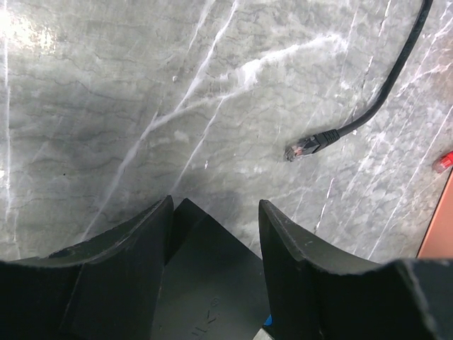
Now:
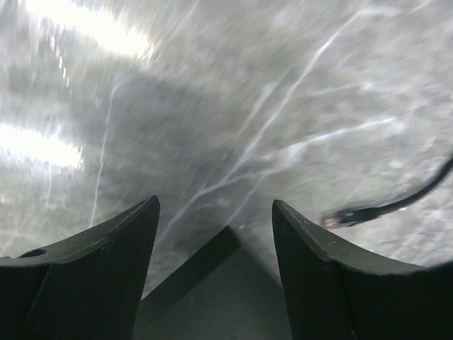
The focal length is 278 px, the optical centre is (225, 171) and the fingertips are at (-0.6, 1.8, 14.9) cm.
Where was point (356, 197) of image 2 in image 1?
[314, 123]
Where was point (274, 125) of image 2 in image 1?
[225, 38]
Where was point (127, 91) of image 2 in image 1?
out of view
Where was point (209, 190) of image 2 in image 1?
[163, 121]
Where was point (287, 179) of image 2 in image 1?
[247, 104]
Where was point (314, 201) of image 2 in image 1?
[276, 129]
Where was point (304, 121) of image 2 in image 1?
[256, 34]
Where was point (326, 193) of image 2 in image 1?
[287, 119]
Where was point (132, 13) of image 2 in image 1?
out of view
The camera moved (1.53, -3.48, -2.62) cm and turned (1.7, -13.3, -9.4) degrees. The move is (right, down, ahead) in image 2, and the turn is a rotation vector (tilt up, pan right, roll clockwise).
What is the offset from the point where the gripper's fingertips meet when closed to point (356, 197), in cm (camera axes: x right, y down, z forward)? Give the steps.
Match in image 1: (314, 123)
Lens distortion: small
Corrected for the turn = (314, 123) rotated by (-1.7, 13.3, 9.4) degrees = (399, 149)
Disparity in y = 149 - 197 = -48 px
Pixels from centre = 149 - 171 = -22 px
Depth = (focal length · move down - pixels from centre · move ahead) / disparity = (278 · (-3.48) - (-22) · (-2.62)) / (-48) = (-967.44 - 57.64) / (-48) = -1025.08 / (-48) = 21.4 cm
Right of the camera = (x - centre x) · depth / focal length = (356 - 225) · 21.4 / 278 = 10.1 cm
Down from the camera = (y - centre y) · depth / focal length = (197 - 171) · 21.4 / 278 = 2.0 cm
Offset = (right, down, depth) - fingertips = (10.1, 2.0, 21.4) - (-0.6, 1.8, 14.9) = (10.7, 0.2, 6.5) cm
Would the fingertips close on that exact spot? no
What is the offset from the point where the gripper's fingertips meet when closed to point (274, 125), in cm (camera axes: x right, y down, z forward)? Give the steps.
Match in image 1: (225, 38)
Lens distortion: small
Corrected for the turn = (225, 38) rotated by (-1.7, 13.3, 9.4) degrees = (312, 51)
Disparity in y = 51 - 125 = -74 px
Pixels from centre = 51 - 171 = -120 px
Depth = (focal length · move down - pixels from centre · move ahead) / disparity = (278 · (-3.48) - (-120) · (-2.62)) / (-74) = (-967.44 - 314.4) / (-74) = -1281.84 / (-74) = 17.3 cm
Right of the camera = (x - centre x) · depth / focal length = (274 - 225) · 17.3 / 278 = 3.0 cm
Down from the camera = (y - centre y) · depth / focal length = (125 - 171) · 17.3 / 278 = -2.9 cm
Offset = (right, down, depth) - fingertips = (3.0, -2.9, 17.3) - (-0.6, 1.8, 14.9) = (3.6, -4.7, 2.4) cm
Would the fingertips close on that exact spot? no
